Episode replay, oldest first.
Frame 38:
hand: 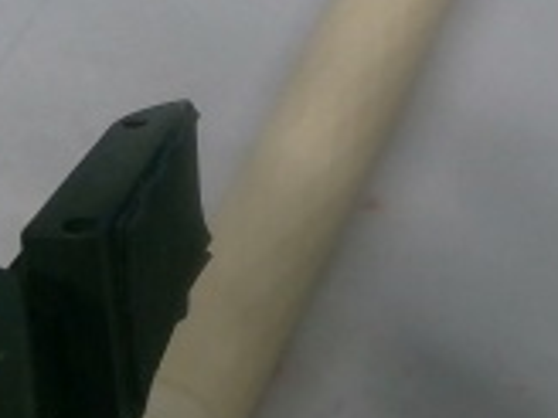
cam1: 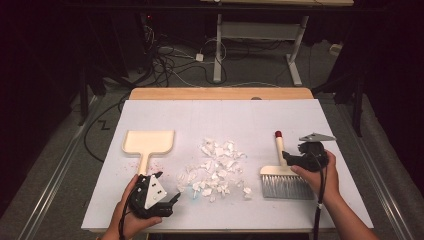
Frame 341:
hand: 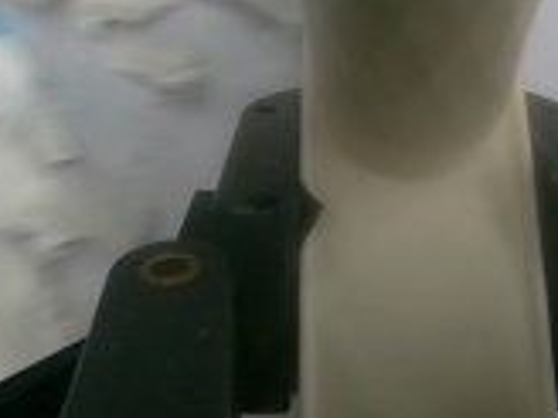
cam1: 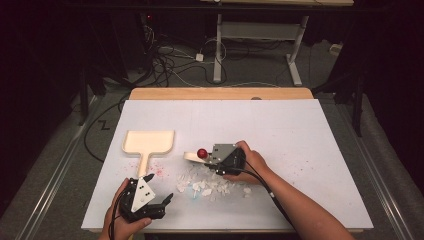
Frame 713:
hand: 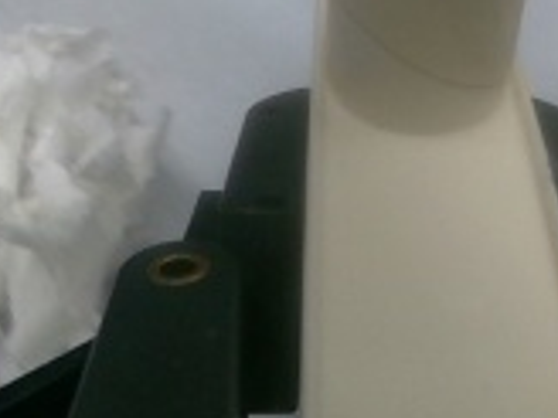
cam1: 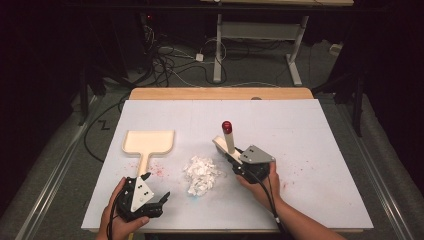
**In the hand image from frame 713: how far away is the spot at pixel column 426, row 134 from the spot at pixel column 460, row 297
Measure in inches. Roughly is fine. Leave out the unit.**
1

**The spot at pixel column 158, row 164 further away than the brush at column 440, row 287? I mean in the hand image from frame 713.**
Yes.

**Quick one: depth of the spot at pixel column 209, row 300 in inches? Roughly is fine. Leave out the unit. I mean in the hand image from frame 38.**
5

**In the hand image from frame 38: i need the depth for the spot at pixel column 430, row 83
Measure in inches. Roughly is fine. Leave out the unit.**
6

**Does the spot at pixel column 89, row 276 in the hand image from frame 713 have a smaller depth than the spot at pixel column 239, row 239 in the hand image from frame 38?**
No.

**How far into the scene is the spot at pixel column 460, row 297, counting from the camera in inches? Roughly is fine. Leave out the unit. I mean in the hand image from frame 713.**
3

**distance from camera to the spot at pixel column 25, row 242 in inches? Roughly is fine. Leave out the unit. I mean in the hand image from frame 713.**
7

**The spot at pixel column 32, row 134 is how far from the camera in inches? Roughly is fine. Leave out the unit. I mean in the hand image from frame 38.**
6

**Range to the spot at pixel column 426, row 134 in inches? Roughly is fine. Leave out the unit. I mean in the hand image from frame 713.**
4

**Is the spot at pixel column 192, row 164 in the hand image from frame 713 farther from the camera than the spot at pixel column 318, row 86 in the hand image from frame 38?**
Yes.

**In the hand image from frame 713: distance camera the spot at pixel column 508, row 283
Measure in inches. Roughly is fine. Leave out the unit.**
3

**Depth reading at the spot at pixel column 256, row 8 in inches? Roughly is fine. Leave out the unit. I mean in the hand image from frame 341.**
7

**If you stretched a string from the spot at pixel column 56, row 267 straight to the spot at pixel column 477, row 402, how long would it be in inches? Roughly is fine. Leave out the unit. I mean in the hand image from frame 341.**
3

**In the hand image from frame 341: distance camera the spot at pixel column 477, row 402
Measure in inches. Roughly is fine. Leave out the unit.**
3

